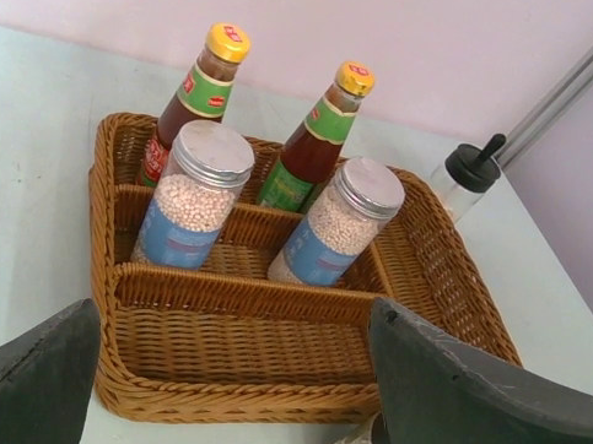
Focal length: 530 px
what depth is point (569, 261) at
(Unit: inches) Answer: Maybe 34.2 in.
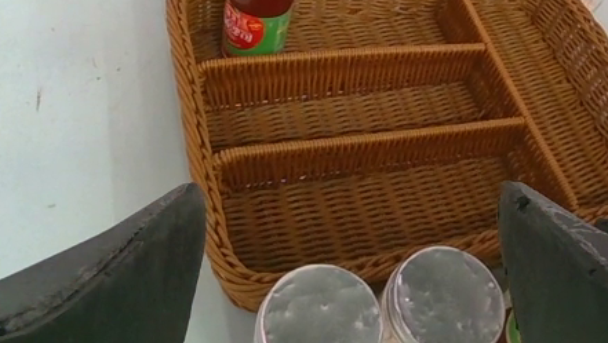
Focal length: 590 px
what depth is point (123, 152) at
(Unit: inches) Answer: Maybe 18.9 in.
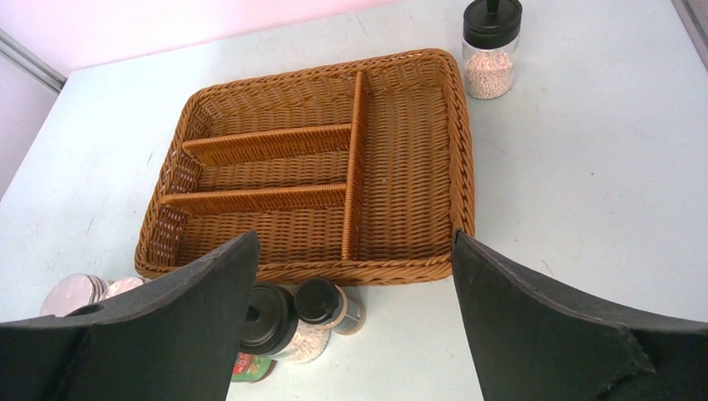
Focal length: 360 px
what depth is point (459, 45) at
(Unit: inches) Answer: Maybe 20.9 in.
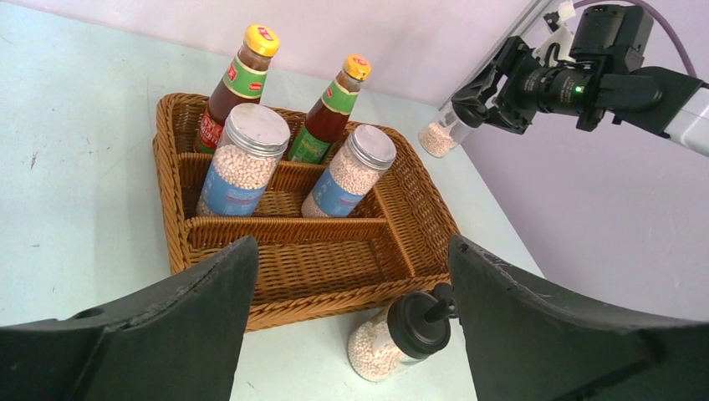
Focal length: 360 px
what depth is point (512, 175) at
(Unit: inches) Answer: Maybe 33.2 in.
